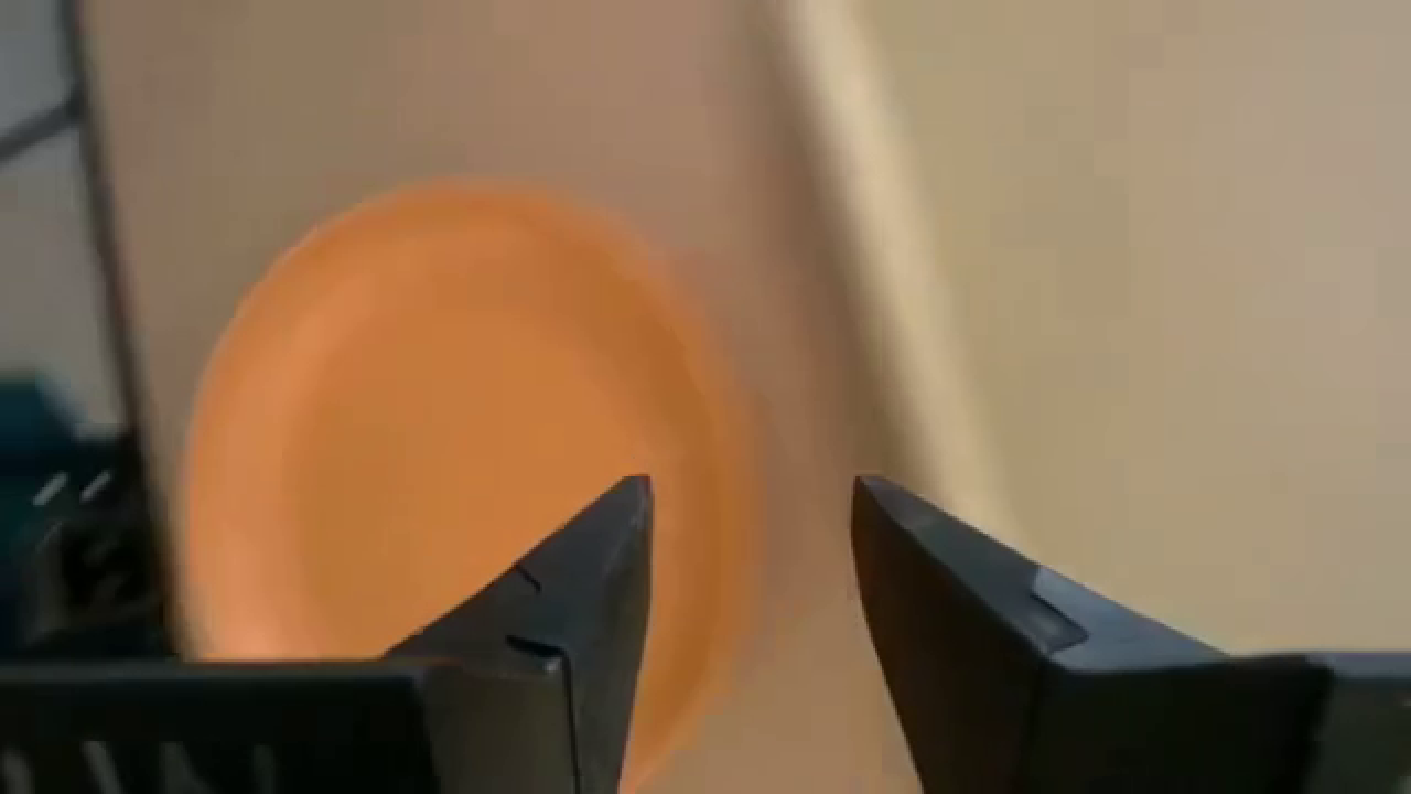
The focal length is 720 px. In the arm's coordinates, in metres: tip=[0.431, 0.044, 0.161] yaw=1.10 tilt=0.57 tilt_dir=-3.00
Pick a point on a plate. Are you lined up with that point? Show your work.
Plate: at (419, 420)
Going straight down, the gripper lands at: (885, 488)
Gap right in the image ≈ -0.197 m
Gap up in the image ≈ 0.028 m
Image right, in the arm's axes = (cos(yaw), sin(yaw)) = (cos(1.10), sin(1.10)) = (0.454, 0.891)
Image up, in the arm's axes = (-sin(yaw), cos(yaw)) = (-0.891, 0.454)
Move = gap right * image right + gap up * image up = -0.197 * (0.454, 0.891) + 0.028 * (-0.891, 0.454) = (-0.114, -0.163) m
Target = tip + move = (0.431, 0.044) + (-0.114, -0.163) = (0.317, -0.119) m
Distance to move = sqrt((-0.114)^2 + (-0.163)^2) = 0.199 m
Lined up (within 0.02 m)? 0.199 >= 0.02, so no
